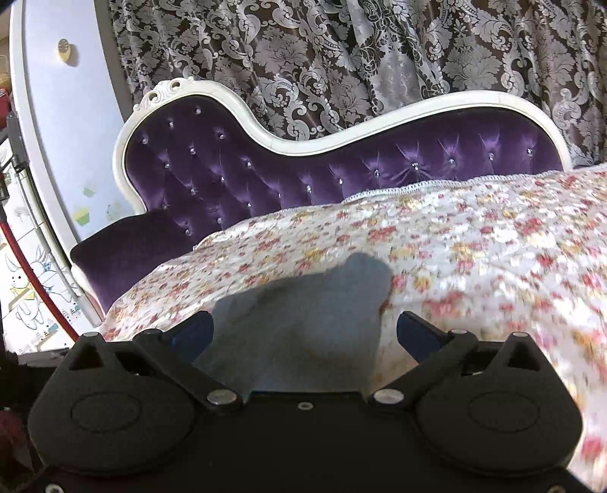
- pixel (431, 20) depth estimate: 17.2 inches
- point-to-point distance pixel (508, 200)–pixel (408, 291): 11.0 inches
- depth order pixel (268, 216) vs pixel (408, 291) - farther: pixel (268, 216)
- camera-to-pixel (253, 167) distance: 29.8 inches
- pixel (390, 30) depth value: 18.2 inches
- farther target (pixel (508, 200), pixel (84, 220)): pixel (84, 220)
